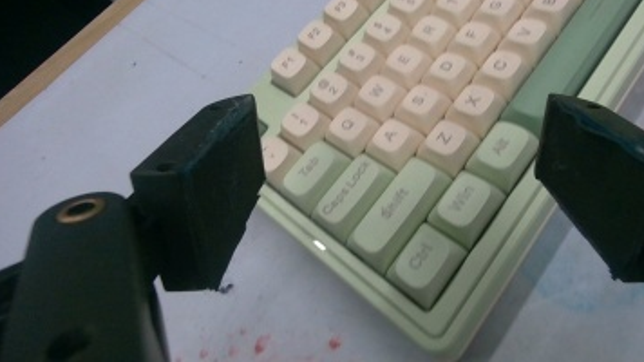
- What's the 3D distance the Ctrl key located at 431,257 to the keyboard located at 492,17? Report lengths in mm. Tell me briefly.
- Approximately 104 millimetres.
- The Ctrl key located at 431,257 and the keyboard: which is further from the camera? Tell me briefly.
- The keyboard is deeper.
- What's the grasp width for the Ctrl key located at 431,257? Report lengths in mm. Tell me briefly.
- Close to 17 millimetres.
